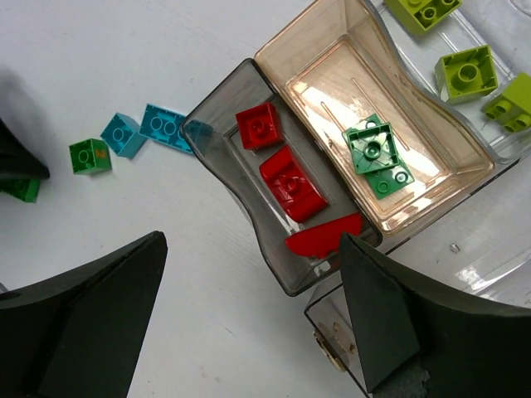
In a horizontally flipped copy of this photo, is the small green brick at x=465, y=74 to the right or left of the green lego at x=89, y=153? left
Which of the small green brick at x=465, y=74 or the green lego at x=89, y=153 leaves more empty space between itself and the top of the image? the green lego
Along the image's horizontal, which way should someone push the green lego at x=89, y=153 to move it toward the small green brick at x=465, y=74, left or right? right
